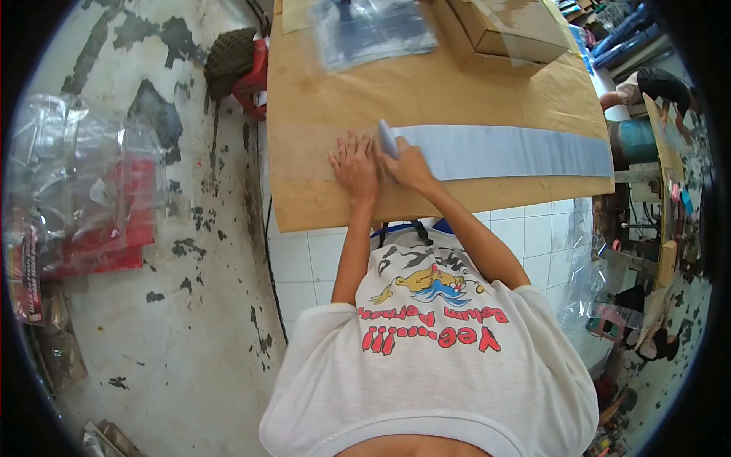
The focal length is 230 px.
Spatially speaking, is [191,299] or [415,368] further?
[191,299]

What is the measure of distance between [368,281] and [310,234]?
3.614 ft

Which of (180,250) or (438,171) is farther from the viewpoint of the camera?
(180,250)

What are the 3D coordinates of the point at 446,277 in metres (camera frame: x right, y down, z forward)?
(0.123, 0.076, 0.316)

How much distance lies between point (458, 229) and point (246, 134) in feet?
4.292

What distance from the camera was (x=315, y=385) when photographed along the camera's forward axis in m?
0.206

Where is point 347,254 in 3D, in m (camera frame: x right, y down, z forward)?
(-0.025, 0.058, 0.459)

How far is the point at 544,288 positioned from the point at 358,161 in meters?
1.762

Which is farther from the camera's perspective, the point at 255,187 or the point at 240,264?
the point at 255,187

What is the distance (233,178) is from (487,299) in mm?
1225

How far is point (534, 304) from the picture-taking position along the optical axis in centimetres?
24.4

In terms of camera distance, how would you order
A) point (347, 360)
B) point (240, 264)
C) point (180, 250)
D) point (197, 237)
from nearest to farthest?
point (347, 360) → point (180, 250) → point (197, 237) → point (240, 264)

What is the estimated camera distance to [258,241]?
52.52 inches

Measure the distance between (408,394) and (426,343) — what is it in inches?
2.24

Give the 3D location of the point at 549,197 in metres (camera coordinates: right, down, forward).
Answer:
(0.526, -0.075, 0.492)

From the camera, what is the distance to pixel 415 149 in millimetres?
414

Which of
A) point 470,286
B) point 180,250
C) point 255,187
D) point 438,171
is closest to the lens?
point 470,286

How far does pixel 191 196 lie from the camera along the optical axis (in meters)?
0.764

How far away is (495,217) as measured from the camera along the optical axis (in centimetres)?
135.2

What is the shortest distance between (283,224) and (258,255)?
925 millimetres

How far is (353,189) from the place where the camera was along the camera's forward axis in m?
0.480

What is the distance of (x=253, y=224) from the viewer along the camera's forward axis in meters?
1.284

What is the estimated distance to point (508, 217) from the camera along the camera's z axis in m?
1.322
